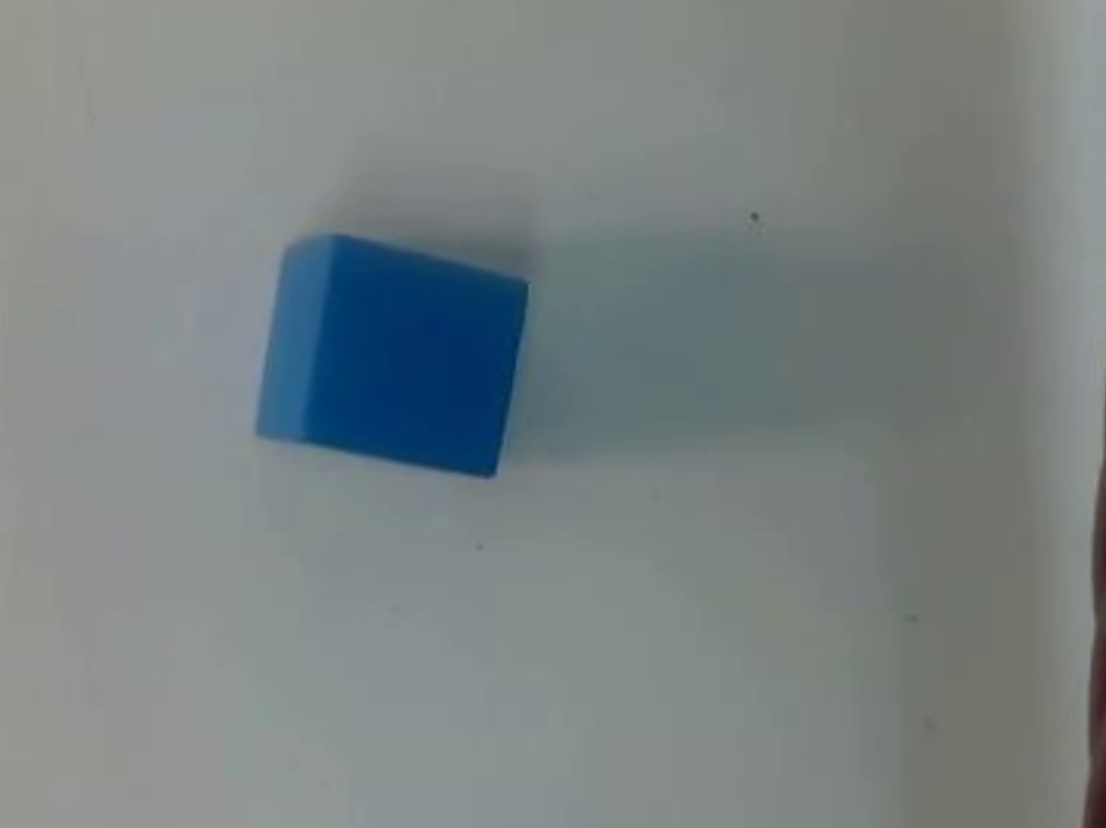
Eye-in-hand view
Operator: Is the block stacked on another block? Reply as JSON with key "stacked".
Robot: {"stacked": false}
Operator: Could you tell me the width of the smaller blue block located at <393, 356>?
Robot: Approximately 0.037 meters.
Operator: camera to the smaller blue block located at <393, 356> distance pls
Robot: Approximately 0.262 meters.
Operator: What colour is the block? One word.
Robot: Blue
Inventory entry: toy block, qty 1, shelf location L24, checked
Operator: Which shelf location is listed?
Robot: Shelf location L24
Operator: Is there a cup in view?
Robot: No, no cup is visible.
